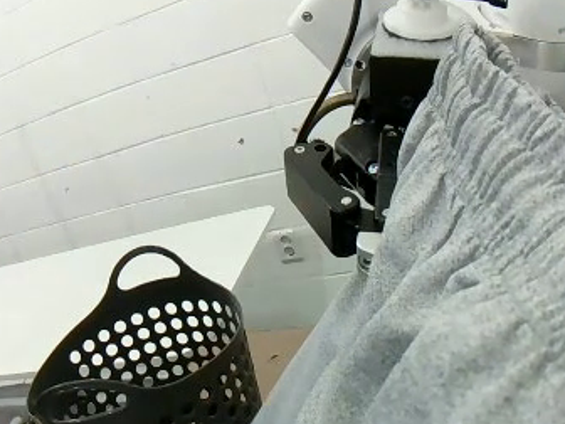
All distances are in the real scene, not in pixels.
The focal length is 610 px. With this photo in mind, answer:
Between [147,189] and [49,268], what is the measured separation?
1.891ft

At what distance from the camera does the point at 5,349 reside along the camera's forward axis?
118.2 cm

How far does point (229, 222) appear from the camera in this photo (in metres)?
1.455

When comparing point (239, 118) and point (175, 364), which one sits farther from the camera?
point (239, 118)

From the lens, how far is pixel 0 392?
106.82 inches

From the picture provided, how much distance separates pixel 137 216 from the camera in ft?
6.924

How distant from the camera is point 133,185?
2.072m

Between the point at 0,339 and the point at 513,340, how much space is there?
1.350 m

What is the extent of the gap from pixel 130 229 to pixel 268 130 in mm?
637

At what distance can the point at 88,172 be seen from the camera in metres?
2.094

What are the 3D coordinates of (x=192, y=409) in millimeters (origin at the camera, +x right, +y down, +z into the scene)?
(-80, 173, 511)

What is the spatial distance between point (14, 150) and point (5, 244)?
425 mm

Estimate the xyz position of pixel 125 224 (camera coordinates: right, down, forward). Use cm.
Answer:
(-56.2, 3.8, 213.2)

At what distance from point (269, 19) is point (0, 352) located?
120.4 centimetres

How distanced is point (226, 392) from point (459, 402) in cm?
48.2

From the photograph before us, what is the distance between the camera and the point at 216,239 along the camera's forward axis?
54.63 inches

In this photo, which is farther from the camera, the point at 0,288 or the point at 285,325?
the point at 285,325

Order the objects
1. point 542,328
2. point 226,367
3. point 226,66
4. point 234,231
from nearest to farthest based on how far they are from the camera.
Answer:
1. point 542,328
2. point 226,367
3. point 234,231
4. point 226,66

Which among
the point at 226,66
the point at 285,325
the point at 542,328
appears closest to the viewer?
the point at 542,328

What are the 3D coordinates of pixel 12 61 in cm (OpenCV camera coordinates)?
(-95.6, -56.3, 200.0)

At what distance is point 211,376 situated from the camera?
0.520 metres

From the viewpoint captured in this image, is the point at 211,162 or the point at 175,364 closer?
the point at 175,364

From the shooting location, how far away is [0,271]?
1683 millimetres
